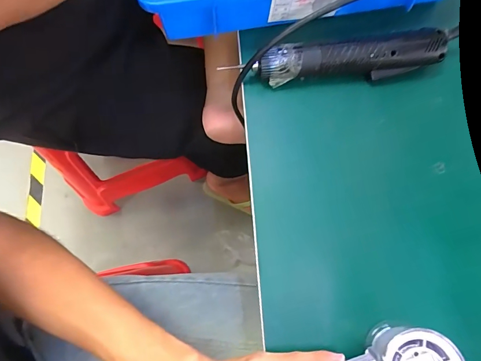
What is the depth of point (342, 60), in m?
0.344
